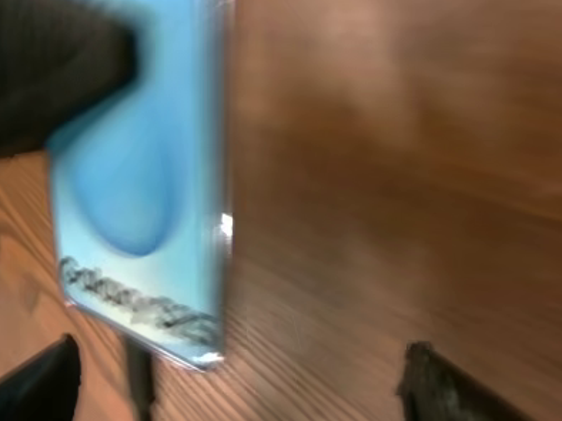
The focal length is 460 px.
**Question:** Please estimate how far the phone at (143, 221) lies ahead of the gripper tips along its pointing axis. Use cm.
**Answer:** About 3.4 cm

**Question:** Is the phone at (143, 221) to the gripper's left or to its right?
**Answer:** Left

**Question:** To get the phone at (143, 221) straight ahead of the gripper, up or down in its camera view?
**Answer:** Up

